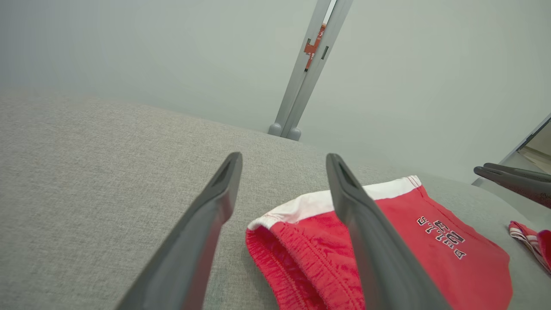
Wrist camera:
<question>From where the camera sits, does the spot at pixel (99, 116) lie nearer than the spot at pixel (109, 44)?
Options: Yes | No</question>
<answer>Yes</answer>
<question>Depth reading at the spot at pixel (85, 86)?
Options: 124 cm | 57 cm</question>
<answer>57 cm</answer>
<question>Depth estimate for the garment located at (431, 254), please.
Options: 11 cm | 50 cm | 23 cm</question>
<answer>23 cm</answer>
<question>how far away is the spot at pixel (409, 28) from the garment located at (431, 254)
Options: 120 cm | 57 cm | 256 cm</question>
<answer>57 cm</answer>
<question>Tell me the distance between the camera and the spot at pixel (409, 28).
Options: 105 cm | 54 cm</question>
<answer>54 cm</answer>
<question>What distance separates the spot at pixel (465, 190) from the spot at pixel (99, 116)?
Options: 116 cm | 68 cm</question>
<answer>68 cm</answer>
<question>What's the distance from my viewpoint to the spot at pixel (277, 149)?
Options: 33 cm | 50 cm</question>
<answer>33 cm</answer>
